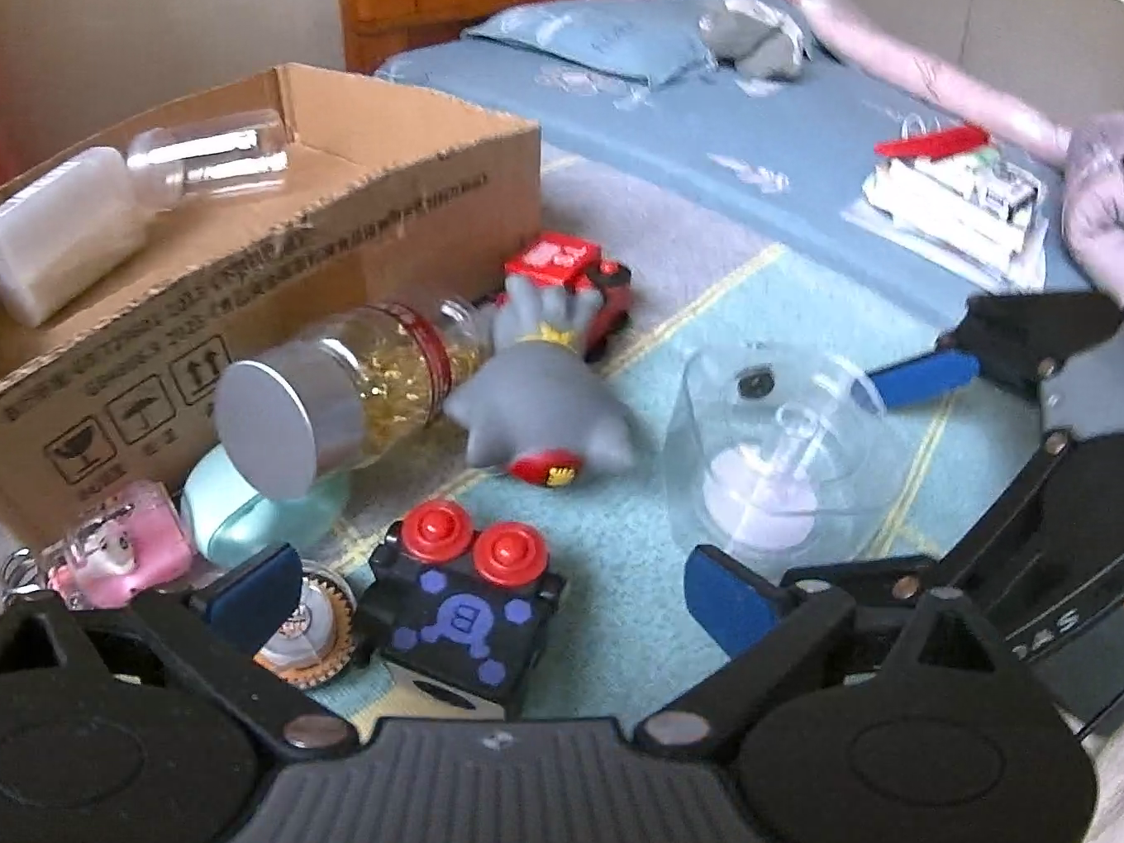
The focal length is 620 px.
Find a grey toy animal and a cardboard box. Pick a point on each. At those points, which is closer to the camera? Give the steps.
Grey toy animal: pixel (537, 413), depth ≈ 17.9 cm
Cardboard box: pixel (409, 190), depth ≈ 20.7 cm
Compare the depths: 17.9 < 20.7
Closer to the camera: grey toy animal
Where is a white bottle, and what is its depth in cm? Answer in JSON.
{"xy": [69, 227], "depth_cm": 24.5}
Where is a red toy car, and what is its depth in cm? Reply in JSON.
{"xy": [565, 260], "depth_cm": 25.5}
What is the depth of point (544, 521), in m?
0.198
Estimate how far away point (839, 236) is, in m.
0.566
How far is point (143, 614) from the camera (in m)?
0.082
